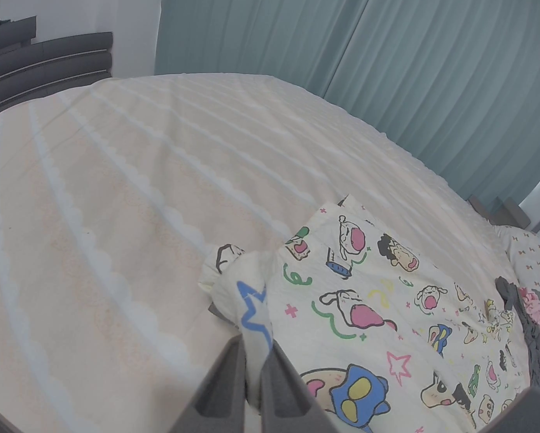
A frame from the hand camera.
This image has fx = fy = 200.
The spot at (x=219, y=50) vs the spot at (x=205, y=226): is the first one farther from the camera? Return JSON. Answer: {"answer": true}
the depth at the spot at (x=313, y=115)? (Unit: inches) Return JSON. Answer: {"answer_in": 25.7}
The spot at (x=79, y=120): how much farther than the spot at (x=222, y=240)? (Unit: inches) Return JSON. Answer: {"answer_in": 2.2}
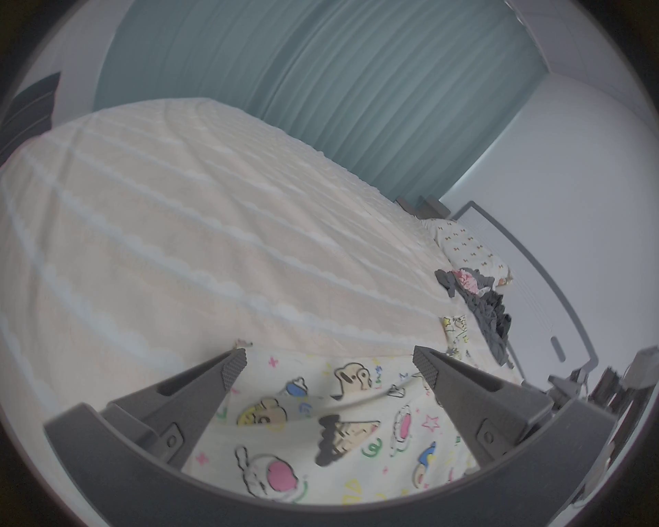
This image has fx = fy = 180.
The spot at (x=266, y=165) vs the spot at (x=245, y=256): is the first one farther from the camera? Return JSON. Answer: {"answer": true}
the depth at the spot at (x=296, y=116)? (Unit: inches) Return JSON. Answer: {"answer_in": 38.3}
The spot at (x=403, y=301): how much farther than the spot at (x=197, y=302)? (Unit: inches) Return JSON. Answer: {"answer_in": 7.5}
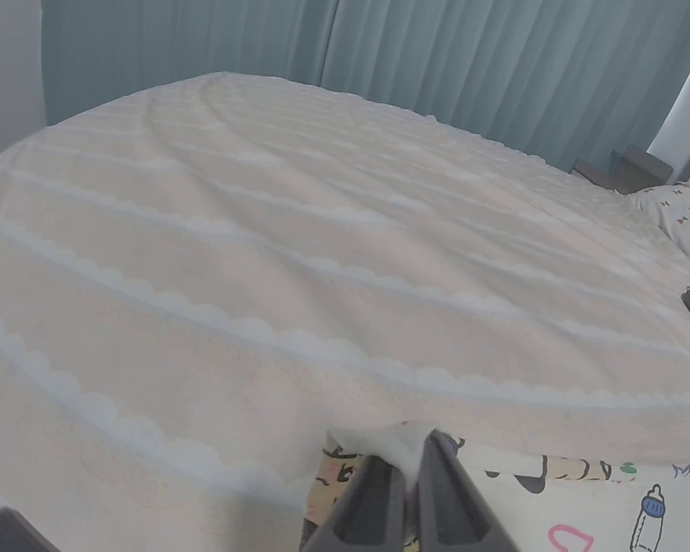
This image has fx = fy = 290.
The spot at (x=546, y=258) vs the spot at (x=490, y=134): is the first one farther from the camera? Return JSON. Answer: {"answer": false}
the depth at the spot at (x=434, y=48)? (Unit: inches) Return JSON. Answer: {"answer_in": 36.8}
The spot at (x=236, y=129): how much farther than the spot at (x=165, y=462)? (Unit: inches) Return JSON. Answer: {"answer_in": 12.2}
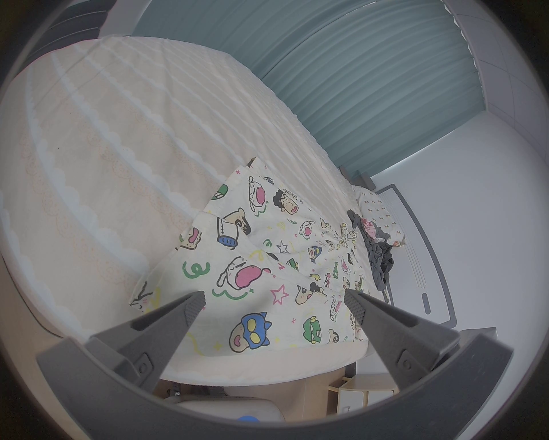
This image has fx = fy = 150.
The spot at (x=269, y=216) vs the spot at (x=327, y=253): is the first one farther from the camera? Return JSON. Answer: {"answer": false}
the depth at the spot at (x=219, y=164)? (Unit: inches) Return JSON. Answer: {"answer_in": 8.5}
